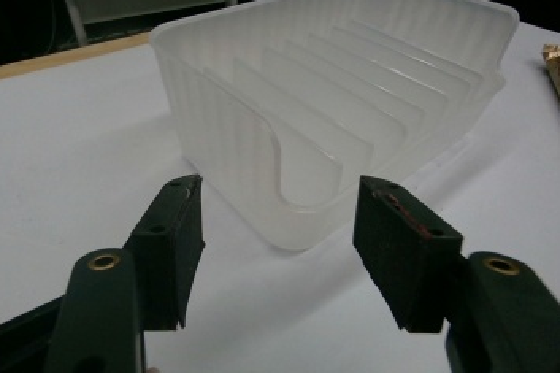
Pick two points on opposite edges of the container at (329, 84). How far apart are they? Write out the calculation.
Real size: about 24.7 cm
Edge pixels: (182, 149), (498, 70)
Size in the image = sqrt((498 - 182)^2 + (149 - 70)^2) = 326 px
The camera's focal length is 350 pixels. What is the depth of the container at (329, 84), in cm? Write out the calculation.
Depth = focal length * real size / size in the image = 350 * 24.7 / 326 = 26.5 cm
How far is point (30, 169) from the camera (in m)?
0.25
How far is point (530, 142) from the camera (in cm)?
29.2
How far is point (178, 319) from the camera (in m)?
0.08
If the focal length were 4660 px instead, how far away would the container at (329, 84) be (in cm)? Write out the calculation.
Depth = focal length * real size / size in the image = 4660 * 24.7 / 326 = 353.1 cm
